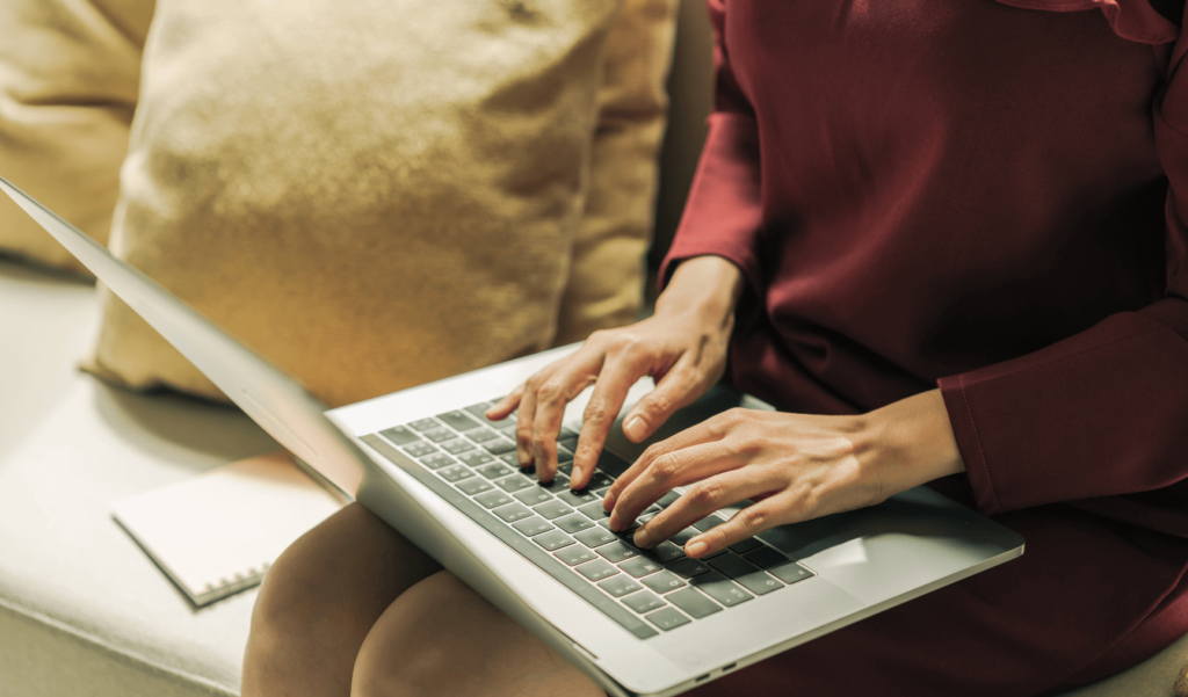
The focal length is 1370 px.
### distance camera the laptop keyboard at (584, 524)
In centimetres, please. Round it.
73 centimetres.

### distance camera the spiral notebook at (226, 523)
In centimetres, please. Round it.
101 centimetres.

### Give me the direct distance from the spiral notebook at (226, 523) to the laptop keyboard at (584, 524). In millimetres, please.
384 millimetres.

